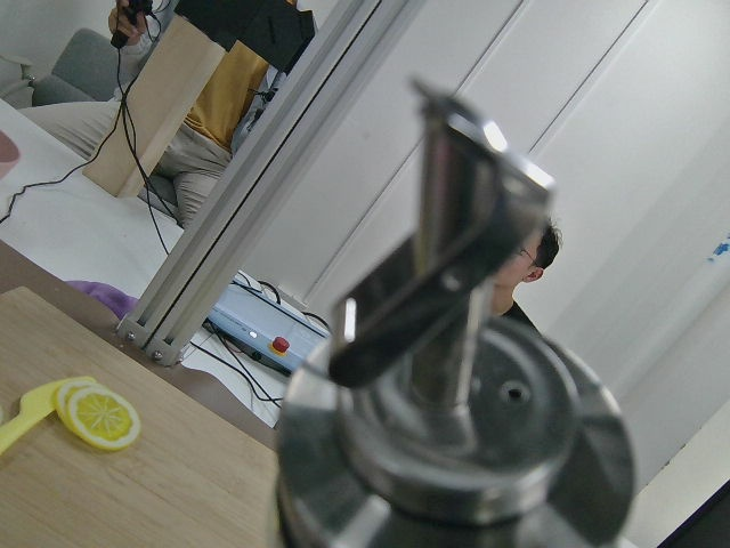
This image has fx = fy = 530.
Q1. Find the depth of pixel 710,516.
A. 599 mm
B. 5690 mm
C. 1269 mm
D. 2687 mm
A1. A

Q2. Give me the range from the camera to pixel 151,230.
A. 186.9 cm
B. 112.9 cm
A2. B

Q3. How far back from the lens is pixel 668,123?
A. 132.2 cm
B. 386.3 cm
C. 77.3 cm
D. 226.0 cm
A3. D

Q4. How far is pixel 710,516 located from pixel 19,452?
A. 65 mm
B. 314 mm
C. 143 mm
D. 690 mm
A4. D

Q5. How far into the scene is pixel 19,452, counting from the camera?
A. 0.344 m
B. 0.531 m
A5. A

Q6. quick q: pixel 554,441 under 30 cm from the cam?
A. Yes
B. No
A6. A

